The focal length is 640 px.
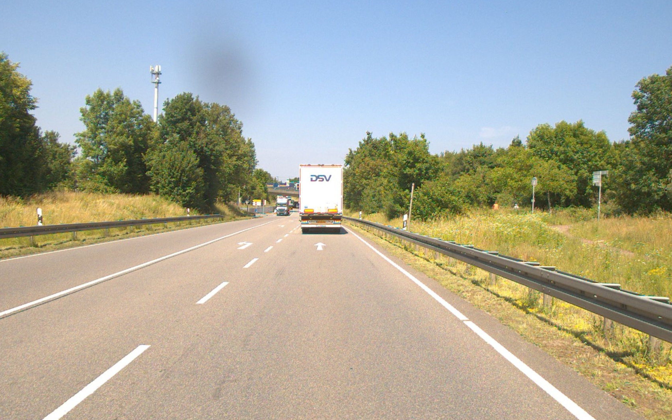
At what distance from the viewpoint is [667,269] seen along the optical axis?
13.8m

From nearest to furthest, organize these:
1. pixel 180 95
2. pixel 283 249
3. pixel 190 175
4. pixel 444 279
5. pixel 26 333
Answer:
pixel 26 333, pixel 444 279, pixel 283 249, pixel 190 175, pixel 180 95

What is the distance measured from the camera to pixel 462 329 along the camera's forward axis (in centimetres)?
809

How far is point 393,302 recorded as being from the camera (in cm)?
1030

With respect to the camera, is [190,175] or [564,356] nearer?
[564,356]

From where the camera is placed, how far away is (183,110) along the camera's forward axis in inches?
2835

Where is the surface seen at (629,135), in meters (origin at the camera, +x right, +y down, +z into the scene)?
(20.72, -5.02, 45.22)

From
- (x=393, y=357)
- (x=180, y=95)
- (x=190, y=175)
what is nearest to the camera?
(x=393, y=357)

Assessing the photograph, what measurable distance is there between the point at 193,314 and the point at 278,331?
179 centimetres

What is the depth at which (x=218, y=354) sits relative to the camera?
6794 millimetres

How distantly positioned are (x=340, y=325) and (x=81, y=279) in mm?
7135

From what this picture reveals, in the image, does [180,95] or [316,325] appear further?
[180,95]

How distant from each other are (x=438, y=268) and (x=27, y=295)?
9.07m

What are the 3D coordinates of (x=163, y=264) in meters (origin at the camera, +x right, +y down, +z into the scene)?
(-4.50, 1.35, 16.84)

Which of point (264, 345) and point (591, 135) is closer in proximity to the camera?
point (264, 345)

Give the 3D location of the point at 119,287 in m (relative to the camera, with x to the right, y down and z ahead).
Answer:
(-4.02, 1.38, 11.97)

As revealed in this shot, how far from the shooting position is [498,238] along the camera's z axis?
2357cm

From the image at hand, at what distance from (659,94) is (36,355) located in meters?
44.5

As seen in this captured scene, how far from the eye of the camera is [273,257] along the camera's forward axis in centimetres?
1955

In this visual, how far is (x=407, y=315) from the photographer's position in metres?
9.16

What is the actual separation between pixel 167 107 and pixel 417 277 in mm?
64777

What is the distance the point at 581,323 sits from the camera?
7910 millimetres

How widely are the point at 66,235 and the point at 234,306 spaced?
21069 millimetres
